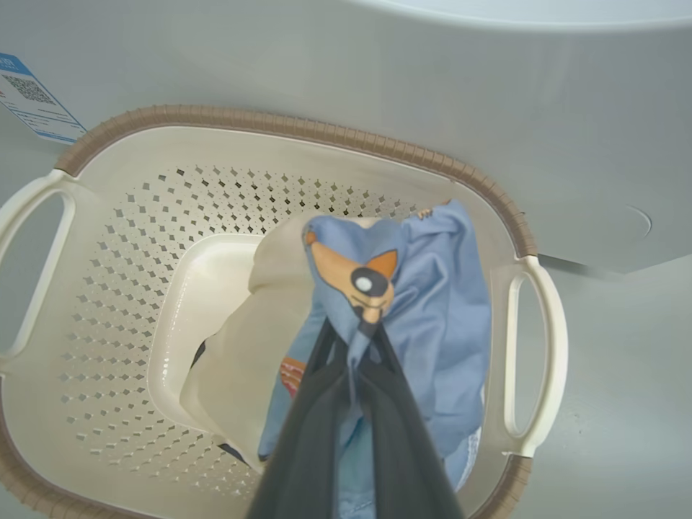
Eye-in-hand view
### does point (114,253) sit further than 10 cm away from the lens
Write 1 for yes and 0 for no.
1

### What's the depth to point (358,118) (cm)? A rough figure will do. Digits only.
21

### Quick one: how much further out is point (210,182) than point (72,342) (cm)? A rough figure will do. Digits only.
5

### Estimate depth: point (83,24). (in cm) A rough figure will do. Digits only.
19

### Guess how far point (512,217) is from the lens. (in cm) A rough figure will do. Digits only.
23

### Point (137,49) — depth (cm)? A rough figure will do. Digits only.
20

